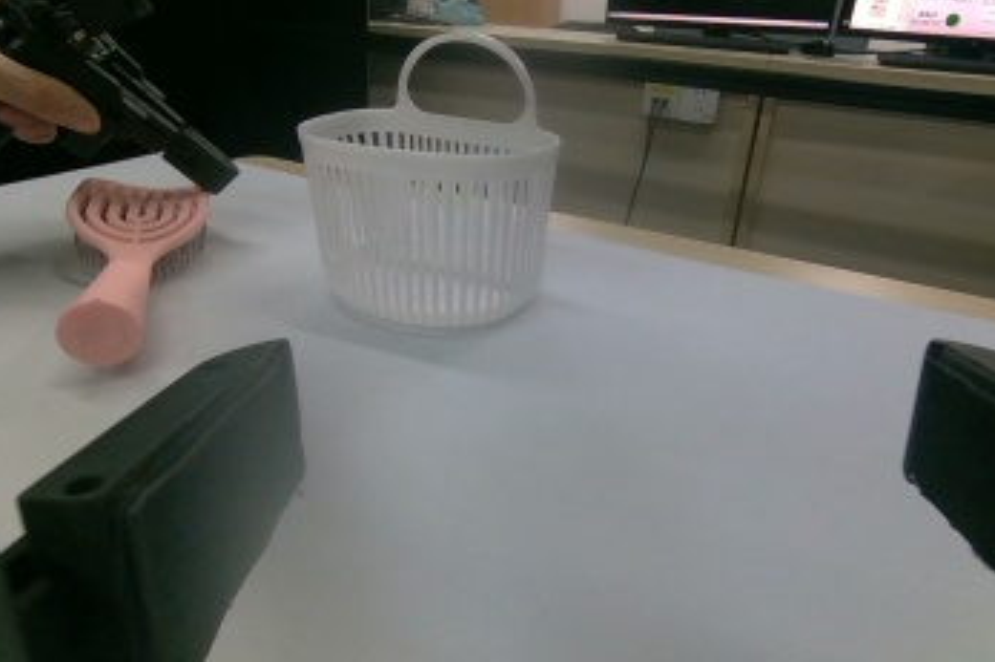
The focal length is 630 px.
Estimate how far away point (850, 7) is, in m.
1.498
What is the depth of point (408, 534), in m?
0.208
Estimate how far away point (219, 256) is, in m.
0.403
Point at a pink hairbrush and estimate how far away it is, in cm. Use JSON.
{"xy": [139, 224], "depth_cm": 36.4}
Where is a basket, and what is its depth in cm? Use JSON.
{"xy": [431, 181], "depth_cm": 29.1}
